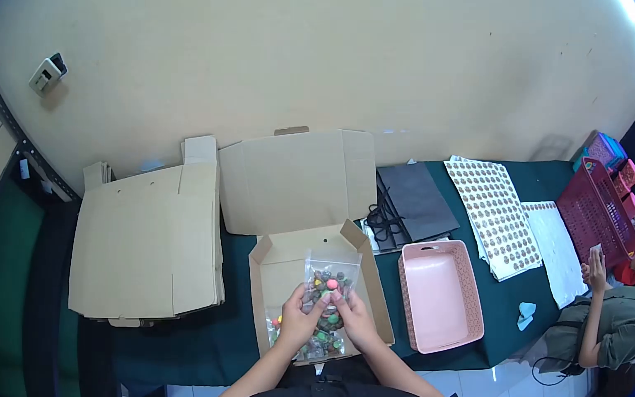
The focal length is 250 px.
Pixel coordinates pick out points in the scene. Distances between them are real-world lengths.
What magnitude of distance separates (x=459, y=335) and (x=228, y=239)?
0.781 m

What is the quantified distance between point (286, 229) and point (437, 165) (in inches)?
25.40

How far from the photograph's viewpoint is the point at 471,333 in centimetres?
59.0

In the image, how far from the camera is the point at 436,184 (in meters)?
0.890

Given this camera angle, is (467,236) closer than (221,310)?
No

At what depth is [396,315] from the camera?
65.1cm

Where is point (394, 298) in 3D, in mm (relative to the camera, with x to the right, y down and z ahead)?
(229, 291, 682)

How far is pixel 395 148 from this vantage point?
2.874 feet

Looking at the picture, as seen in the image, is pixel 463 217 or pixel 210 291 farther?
pixel 463 217

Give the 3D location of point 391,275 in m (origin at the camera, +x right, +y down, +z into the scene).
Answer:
(0.227, 0.232, 0.726)

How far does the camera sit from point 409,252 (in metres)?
0.702

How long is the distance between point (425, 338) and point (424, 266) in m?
0.217

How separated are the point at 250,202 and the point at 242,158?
0.451 ft

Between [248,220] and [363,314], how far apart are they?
0.498 meters

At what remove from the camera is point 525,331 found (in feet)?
1.858

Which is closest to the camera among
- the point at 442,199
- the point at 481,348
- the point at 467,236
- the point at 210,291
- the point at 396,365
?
the point at 396,365

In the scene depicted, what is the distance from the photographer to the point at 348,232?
29.29 inches

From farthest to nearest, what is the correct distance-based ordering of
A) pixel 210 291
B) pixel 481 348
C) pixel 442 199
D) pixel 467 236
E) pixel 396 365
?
pixel 442 199
pixel 467 236
pixel 481 348
pixel 210 291
pixel 396 365

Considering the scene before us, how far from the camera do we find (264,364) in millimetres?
357

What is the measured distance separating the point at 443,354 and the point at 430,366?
1.98 inches

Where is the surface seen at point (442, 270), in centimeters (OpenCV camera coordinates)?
(39.3, 22.1, 70.5)

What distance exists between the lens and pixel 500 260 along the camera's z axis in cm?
71.1
